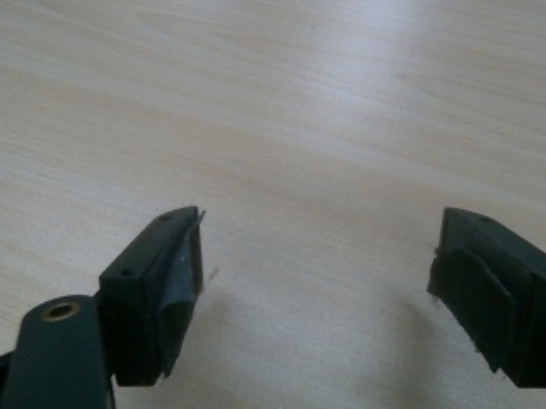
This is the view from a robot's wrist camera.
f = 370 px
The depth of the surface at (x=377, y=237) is 12cm.
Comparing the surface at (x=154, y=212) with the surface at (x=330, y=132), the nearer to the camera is the surface at (x=154, y=212).
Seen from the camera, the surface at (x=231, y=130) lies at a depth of 15cm.
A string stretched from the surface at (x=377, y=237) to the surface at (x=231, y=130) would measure 7cm.
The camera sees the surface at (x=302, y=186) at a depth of 13cm.
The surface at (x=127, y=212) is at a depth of 13cm.
